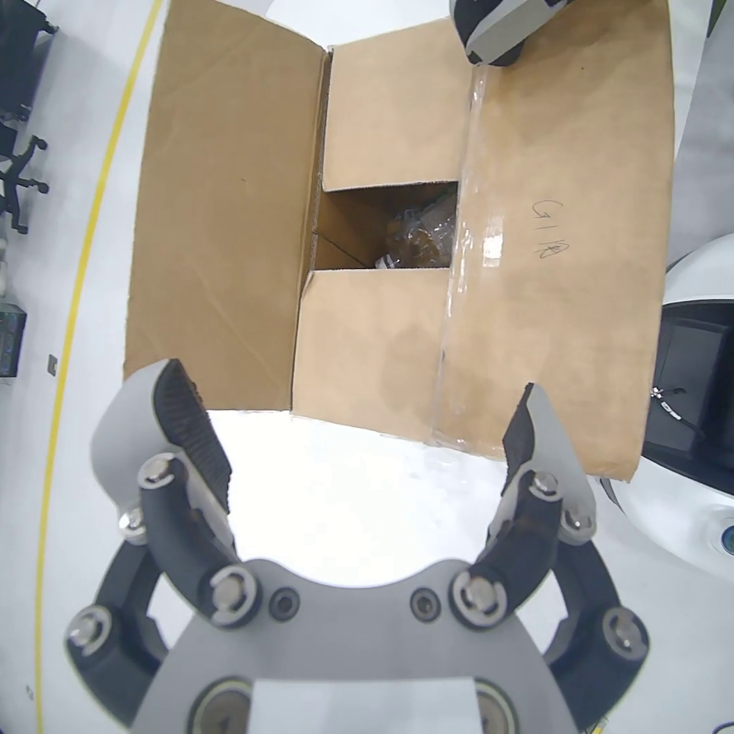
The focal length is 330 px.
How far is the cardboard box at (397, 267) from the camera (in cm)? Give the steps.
Physical size ≈ 30.5 cm
Endpoints: (384, 432), (418, 26)
Size in the image = sqrt((418 - 384)^2 + (432 - 26)^2) = 407 px
Distance from the camera = focal length * physical size / size in the image = 330 * 30.5 / 407 = 24.7 cm
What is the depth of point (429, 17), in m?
0.39
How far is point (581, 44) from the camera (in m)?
0.19
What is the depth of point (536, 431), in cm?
10.1
